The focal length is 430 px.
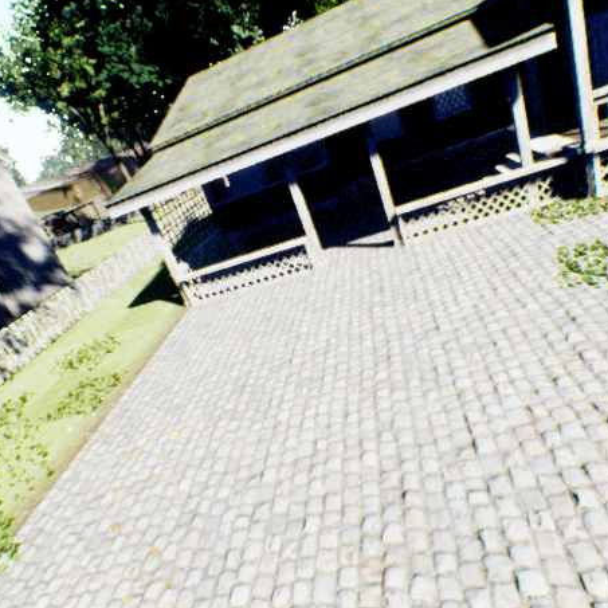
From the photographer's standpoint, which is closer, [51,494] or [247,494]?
[247,494]

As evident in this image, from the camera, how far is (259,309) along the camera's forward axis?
10.3 meters

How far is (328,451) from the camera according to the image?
214 inches

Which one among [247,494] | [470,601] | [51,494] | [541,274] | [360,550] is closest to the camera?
[470,601]

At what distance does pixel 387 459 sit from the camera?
5.02m

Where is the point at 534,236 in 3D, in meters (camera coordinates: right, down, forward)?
(4.47, -1.33, 8.72)

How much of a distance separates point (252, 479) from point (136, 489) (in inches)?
72.9

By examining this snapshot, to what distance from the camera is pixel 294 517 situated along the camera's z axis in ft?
15.5

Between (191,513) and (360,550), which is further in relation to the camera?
(191,513)

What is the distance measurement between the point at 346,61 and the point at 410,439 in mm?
10709

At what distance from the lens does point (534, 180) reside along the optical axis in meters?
9.72

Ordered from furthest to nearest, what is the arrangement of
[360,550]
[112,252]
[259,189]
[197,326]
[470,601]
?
[112,252]
[259,189]
[197,326]
[360,550]
[470,601]

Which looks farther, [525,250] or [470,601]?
[525,250]

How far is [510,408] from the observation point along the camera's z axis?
510 centimetres

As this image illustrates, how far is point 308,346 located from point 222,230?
26.5 feet

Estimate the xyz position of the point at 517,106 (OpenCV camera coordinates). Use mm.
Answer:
(4384, -4101, 9116)

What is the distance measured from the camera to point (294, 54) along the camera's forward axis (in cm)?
1440

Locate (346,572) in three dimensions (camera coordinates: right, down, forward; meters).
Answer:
(0.37, 2.43, 4.03)

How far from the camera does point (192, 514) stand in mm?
5219

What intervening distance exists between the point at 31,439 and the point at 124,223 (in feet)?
136

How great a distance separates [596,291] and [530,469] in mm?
3423

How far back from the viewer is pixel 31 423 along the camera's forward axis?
897 cm

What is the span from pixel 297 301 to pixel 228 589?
6376 millimetres
